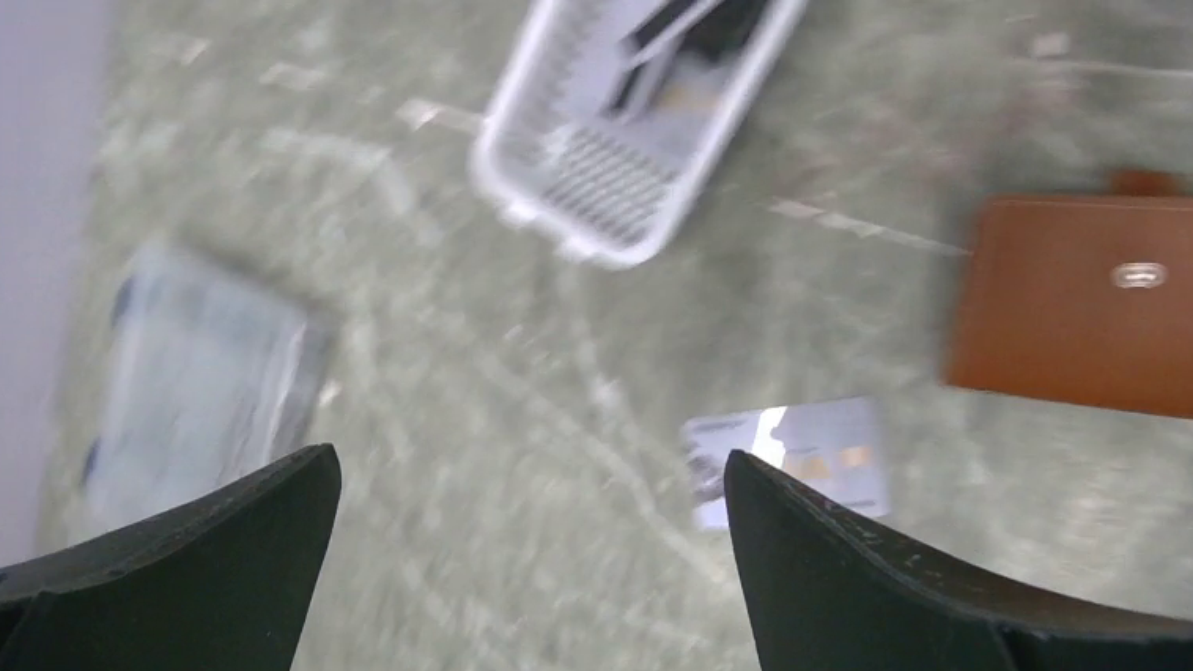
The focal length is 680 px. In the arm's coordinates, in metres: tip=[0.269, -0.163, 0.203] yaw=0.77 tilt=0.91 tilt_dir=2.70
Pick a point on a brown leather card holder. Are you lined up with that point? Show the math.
Brown leather card holder: pixel (1089, 326)
Going straight down, the gripper lands at: (712, 398)
Offset right in the picture ≈ 0.142 m
Offset up in the picture ≈ 0.034 m
Picture right, in the arm's axes = (cos(yaw), sin(yaw)) = (cos(0.77), sin(0.77)) = (0.718, 0.696)
Picture up, in the arm's axes = (-sin(yaw), cos(yaw)) = (-0.696, 0.718)
Move = offset right · picture right + offset up · picture up = 0.142 · (0.718, 0.696) + 0.034 · (-0.696, 0.718) = (0.078, 0.123) m
Goal = tip + move = (0.269, -0.163) + (0.078, 0.123) = (0.347, -0.040) m
Length of the move = √(0.078² + 0.123²) = 0.146 m
Lined up (within 0.02 m)? 0.146 ≥ 0.02, so no
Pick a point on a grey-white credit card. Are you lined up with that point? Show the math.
Grey-white credit card: pixel (816, 440)
Going straight down, the gripper lands at: (712, 398)
Offset right in the picture ≈ 0.048 m
Offset up in the picture ≈ -0.017 m
Picture right, in the arm's axes = (cos(yaw), sin(yaw)) = (cos(0.77), sin(0.77)) = (0.718, 0.696)
Picture up, in the arm's axes = (-sin(yaw), cos(yaw)) = (-0.696, 0.718)
Move = offset right · picture right + offset up · picture up = 0.048 · (0.718, 0.696) + (-0.017) · (-0.696, 0.718) = (0.046, 0.021) m
Goal = tip + move = (0.269, -0.163) + (0.046, 0.021) = (0.315, -0.142) m
Length of the move = √(0.046² + 0.021²) = 0.051 m
Lined up (within 0.02 m)? 0.051 ≥ 0.02, so no
